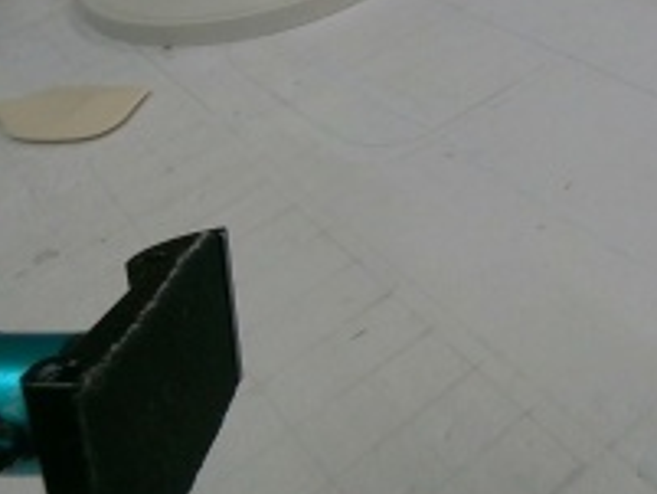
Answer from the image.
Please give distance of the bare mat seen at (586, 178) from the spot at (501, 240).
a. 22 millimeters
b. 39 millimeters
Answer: b.
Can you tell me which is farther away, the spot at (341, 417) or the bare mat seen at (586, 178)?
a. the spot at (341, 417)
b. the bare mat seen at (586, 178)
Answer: b.
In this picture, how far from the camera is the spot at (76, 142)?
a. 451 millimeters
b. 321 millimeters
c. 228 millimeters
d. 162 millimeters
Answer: b.
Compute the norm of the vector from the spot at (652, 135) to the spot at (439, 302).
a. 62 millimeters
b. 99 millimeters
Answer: b.
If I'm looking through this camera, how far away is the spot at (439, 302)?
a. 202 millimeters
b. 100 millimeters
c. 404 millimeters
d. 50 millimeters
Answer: a.
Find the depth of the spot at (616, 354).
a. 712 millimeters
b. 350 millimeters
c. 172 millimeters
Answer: c.
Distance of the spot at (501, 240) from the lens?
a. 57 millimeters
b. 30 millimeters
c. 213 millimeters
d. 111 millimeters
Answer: c.
